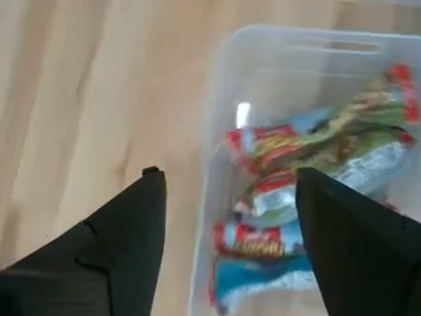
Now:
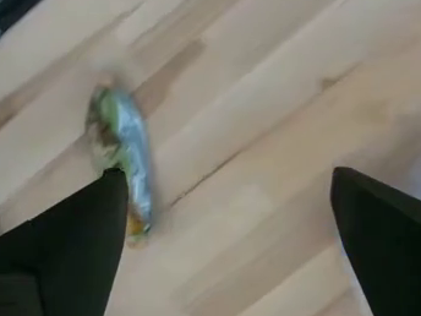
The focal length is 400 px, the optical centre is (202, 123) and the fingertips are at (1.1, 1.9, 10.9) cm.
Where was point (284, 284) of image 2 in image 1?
out of view
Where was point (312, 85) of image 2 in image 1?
[111, 179]
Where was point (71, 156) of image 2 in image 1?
out of view
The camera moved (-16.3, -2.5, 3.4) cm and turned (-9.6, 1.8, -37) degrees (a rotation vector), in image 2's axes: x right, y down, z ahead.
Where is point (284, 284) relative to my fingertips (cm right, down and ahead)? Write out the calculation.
Same point in image 1: out of view, so can't triangulate
Estimated depth ≈ 29.0 cm
Right of the camera = (x − centre x) × depth ÷ focal length = (284 − 202) × 29.0 ÷ 400 = 5.9 cm
Down from the camera = (y − centre y) × depth ÷ focal length = (284 − 123) × 29.0 ÷ 400 = 11.7 cm
Offset = (right, down, depth) − fingertips = (5.9, 11.7, 29.0) − (1.1, 1.9, 10.9) = (4.8, 9.8, 18.1) cm
Would the fingertips close on that exact spot? no
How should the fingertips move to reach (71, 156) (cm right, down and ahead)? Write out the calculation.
Same point in image 1: out of view, so can't triangulate
Estimated depth ≈ 29.6 cm
Right of the camera = (x − centre x) × depth ÷ focal length = (71 − 202) × 29.6 ÷ 400 = -9.7 cm
Down from the camera = (y − centre y) × depth ÷ focal length = (156 − 123) × 29.6 ÷ 400 = 2.4 cm
Offset = (right, down, depth) − fingertips = (-9.7, 2.4, 29.6) − (1.1, 1.9, 10.9) = (-10.8, 0.5, 18.7) cm
Would the fingertips close on that exact spot? no
